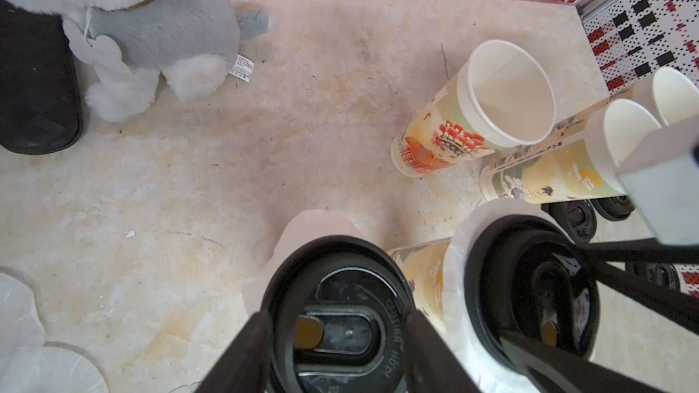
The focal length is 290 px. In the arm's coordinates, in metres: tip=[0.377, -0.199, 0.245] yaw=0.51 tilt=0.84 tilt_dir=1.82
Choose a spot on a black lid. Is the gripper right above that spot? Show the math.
Black lid: pixel (338, 284)
Where the gripper would land: (308, 308)
Error right in the picture ≈ 0.016 m
Error up in the picture ≈ 0.010 m
Picture right, in the arm's axes = (cos(yaw), sin(yaw)) = (cos(0.51), sin(0.51)) = (0.873, 0.488)
Picture up, in the arm's axes = (-sin(yaw), cos(yaw)) = (-0.488, 0.873)
Move = error right × picture right + error up × picture up = 0.016 × (0.873, 0.488) + 0.010 × (-0.488, 0.873) = (0.009, 0.017) m
Target = tip + move = (0.377, -0.199) + (0.009, 0.017) = (0.386, -0.182) m
Length of the move = √(0.009² + 0.017²) = 0.019 m
Lined up (within 0.02 m)? 0.019 < 0.02, so yes
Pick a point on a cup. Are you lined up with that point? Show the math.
Cup: pixel (447, 128)
Where the gripper would land: (308, 308)
Error right in the picture ≈ 0.138 m
Error up in the picture ≈ 0.132 m
Picture right, in the arm's axes = (cos(yaw), sin(yaw)) = (cos(0.51), sin(0.51)) = (0.873, 0.488)
Picture up, in the arm's axes = (-sin(yaw), cos(yaw)) = (-0.488, 0.873)
Move = error right × picture right + error up × picture up = 0.138 × (0.873, 0.488) + 0.132 × (-0.488, 0.873) = (0.056, 0.183) m
Target = tip + move = (0.377, -0.199) + (0.056, 0.183) = (0.433, -0.016) m
Length of the move = √(0.056² + 0.183²) = 0.191 m
Lined up (within 0.02 m)? 0.191 ≥ 0.02, so no
